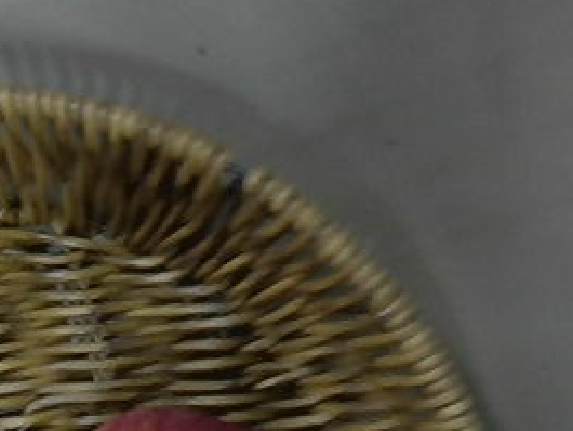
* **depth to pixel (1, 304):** 255mm
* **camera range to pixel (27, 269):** 253mm
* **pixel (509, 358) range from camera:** 265mm
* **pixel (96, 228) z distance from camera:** 248mm
